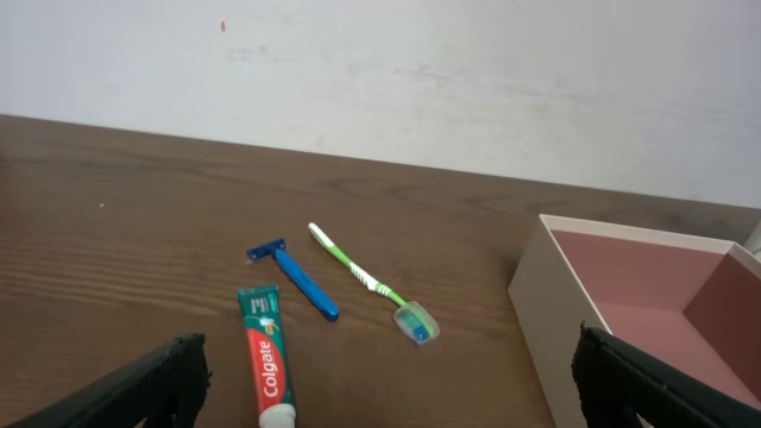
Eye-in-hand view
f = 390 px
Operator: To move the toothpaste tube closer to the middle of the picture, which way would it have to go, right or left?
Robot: Right
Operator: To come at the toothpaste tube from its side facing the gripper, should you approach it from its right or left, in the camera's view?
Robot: Right
